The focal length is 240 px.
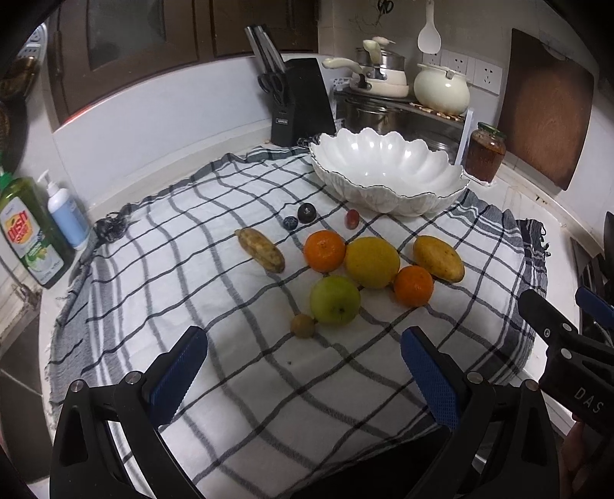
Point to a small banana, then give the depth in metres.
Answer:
(261, 250), 0.275 metres

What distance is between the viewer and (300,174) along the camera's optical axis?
446mm

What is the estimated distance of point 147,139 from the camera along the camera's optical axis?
0.38 meters

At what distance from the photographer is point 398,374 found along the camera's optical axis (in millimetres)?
195

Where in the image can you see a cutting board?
(545, 108)

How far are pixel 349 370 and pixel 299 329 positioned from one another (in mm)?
61

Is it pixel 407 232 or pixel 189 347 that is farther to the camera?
pixel 407 232

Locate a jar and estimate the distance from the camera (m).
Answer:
(484, 156), 0.411 m

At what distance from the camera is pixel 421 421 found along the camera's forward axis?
161 mm

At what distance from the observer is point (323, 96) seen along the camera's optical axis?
491 millimetres

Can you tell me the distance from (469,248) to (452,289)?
3.95 inches

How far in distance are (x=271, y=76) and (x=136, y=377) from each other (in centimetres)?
55.8

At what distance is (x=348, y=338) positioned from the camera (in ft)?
0.73

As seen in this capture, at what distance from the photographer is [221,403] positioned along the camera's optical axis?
0.585 feet

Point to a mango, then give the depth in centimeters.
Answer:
(438, 258), 25.1 centimeters

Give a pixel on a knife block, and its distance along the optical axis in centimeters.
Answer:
(299, 104), 46.4 centimeters

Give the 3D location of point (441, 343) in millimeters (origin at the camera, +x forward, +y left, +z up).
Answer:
(213, -149, -89)

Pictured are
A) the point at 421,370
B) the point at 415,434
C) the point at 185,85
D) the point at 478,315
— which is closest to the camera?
the point at 421,370

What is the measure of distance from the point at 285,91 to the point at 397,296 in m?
0.48

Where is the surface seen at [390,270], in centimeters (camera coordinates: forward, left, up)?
(23.3, -8.9, -1.0)

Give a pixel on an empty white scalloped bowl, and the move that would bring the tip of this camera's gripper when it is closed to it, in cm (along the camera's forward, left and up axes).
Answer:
(388,173), offset (31.8, -17.5, 21.7)

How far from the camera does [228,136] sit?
51.2 cm

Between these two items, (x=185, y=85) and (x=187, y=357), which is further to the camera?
(x=185, y=85)
